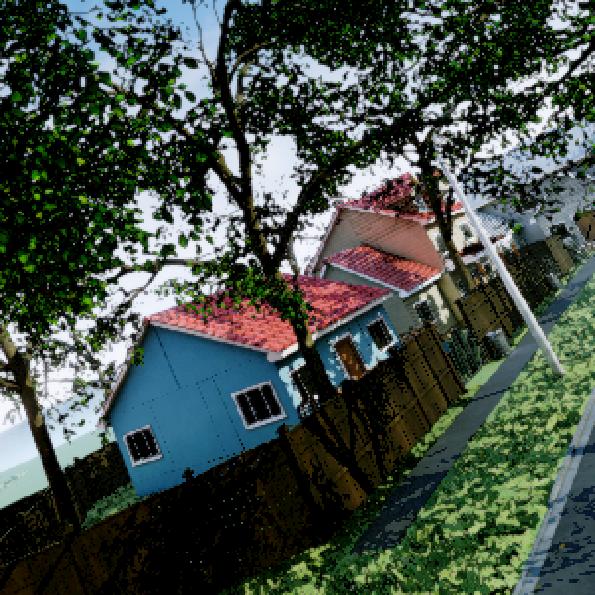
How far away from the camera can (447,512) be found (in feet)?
48.6

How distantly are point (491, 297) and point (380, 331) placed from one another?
5.05 metres

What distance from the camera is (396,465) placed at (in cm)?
1885

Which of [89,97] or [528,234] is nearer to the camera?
[89,97]

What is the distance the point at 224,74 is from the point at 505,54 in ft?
22.5

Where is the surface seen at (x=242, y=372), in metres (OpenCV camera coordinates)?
(-2.29, 2.69, 24.88)

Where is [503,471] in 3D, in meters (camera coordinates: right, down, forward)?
(4.33, 3.64, 15.83)

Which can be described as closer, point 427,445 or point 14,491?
point 427,445

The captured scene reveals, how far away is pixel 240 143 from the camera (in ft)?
59.5

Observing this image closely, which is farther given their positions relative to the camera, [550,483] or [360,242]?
[360,242]

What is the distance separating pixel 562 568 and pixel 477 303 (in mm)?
18295

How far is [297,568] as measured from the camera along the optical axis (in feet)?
48.2

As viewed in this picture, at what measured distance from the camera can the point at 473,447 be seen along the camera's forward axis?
708 inches

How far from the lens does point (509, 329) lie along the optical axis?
99.9ft

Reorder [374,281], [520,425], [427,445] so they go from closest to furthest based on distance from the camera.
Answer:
[520,425]
[427,445]
[374,281]

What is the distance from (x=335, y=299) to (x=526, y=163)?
33088mm

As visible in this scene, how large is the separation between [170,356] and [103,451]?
10984 millimetres

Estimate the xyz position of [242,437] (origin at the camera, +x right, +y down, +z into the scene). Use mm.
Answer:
(-2352, 5198, 25577)

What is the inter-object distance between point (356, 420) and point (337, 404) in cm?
84

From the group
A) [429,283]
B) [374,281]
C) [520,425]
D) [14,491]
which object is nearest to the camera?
[520,425]

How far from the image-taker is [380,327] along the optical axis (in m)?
31.5

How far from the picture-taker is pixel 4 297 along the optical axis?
531 inches

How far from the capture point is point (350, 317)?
28.4 m
